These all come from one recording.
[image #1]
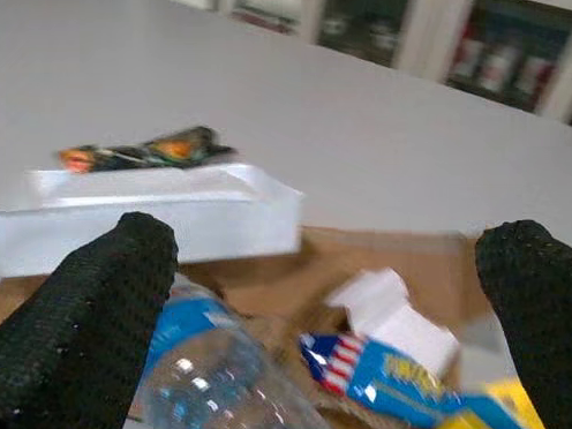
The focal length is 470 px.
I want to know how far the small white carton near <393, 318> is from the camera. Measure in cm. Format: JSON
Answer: {"estimate_cm": 23.2}
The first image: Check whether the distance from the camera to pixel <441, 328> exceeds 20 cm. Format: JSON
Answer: {"estimate": true}
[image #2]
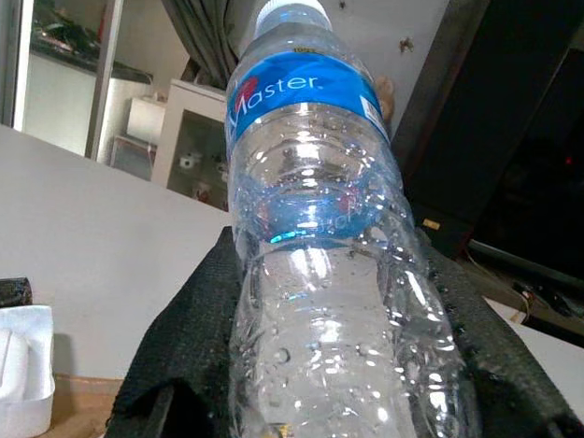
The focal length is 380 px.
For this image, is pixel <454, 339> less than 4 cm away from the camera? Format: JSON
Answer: {"estimate": false}
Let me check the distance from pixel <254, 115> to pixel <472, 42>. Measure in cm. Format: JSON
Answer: {"estimate_cm": 103.9}
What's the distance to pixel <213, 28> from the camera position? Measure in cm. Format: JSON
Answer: {"estimate_cm": 127.1}
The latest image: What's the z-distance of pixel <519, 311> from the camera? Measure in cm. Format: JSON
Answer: {"estimate_cm": 105.4}
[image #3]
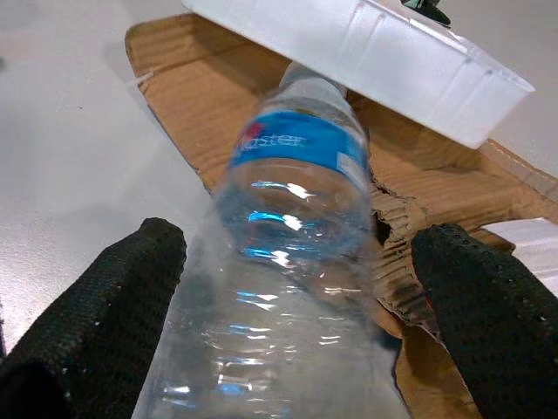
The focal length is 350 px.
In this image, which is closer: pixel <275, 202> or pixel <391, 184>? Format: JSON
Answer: {"estimate": "pixel <275, 202>"}
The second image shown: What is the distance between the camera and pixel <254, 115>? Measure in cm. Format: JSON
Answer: {"estimate_cm": 9.6}
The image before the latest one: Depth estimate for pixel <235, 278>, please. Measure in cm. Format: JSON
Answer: {"estimate_cm": 7.2}
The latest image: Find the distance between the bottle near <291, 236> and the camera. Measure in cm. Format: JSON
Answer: {"estimate_cm": 10.2}
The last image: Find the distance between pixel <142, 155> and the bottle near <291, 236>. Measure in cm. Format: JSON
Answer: {"estimate_cm": 7.8}
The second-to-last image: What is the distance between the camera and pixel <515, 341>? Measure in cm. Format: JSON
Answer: {"estimate_cm": 6.3}
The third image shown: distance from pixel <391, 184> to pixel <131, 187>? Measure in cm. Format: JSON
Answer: {"estimate_cm": 11.3}
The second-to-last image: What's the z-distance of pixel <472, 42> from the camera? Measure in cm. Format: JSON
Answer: {"estimate_cm": 92.8}
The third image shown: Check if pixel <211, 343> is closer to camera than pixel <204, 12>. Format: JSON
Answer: {"estimate": true}
